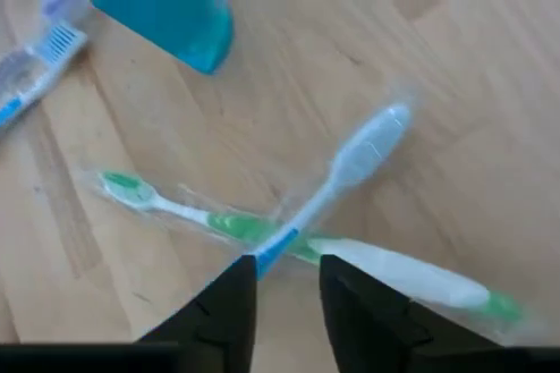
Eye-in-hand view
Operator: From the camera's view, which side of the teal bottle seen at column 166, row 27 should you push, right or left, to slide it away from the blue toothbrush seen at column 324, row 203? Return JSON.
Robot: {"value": "right"}
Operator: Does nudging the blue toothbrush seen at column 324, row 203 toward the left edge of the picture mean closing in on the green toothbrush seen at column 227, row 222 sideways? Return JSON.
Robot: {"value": "yes"}
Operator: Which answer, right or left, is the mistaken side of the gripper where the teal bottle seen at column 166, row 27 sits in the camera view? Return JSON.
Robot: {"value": "right"}
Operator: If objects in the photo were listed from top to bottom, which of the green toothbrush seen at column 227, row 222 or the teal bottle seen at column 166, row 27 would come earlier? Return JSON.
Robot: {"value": "the teal bottle"}
